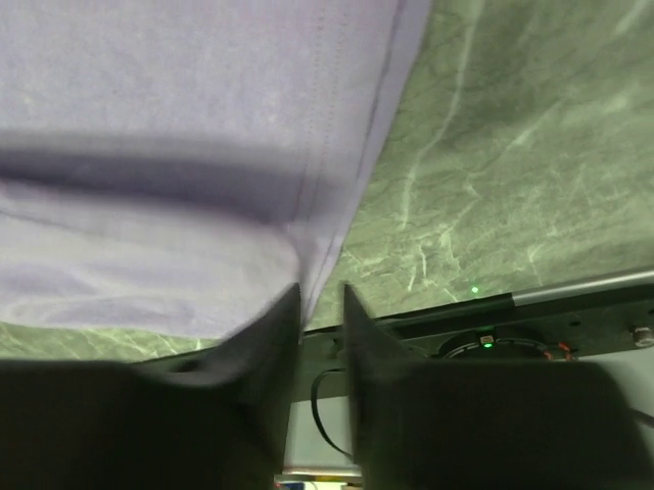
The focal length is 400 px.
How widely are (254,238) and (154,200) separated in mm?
47

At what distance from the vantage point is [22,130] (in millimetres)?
151

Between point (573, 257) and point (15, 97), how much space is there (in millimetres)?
251

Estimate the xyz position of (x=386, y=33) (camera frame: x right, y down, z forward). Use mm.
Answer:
(16, -64, 121)

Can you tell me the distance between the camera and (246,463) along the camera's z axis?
65mm

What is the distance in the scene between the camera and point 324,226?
7.40 inches

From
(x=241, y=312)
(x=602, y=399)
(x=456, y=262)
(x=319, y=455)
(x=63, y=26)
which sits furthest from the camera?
(x=319, y=455)

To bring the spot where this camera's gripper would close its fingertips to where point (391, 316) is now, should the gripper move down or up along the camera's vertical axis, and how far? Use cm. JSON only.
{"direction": "down", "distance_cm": 2.8}

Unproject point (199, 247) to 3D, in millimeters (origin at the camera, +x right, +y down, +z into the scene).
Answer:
(-65, 2, 194)

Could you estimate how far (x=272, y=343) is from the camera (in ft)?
0.290

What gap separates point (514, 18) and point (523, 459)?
0.127m

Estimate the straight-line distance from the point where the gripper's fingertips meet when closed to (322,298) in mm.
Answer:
93

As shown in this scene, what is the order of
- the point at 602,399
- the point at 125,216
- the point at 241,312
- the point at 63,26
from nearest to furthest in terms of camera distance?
the point at 602,399, the point at 63,26, the point at 125,216, the point at 241,312

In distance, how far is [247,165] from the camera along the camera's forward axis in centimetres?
16.1

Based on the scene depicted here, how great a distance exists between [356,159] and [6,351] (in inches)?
13.21

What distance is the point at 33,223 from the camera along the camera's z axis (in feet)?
0.582

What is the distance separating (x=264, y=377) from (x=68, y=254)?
6.72 inches

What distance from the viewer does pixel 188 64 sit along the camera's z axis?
0.130 m

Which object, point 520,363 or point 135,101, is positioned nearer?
point 520,363

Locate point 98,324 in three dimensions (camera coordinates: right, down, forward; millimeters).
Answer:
(-142, 49, 239)

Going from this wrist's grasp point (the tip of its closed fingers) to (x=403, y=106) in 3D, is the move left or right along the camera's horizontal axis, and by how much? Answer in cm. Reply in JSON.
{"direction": "right", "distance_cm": 2.9}

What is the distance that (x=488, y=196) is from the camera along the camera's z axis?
0.568 ft

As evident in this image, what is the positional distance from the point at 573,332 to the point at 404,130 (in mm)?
189

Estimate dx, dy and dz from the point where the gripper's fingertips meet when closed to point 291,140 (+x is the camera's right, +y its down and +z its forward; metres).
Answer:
(-0.011, -0.057, 0.002)

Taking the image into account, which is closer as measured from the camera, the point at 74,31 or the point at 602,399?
the point at 602,399

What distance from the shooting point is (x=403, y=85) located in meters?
0.134

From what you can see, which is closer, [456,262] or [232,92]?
[232,92]
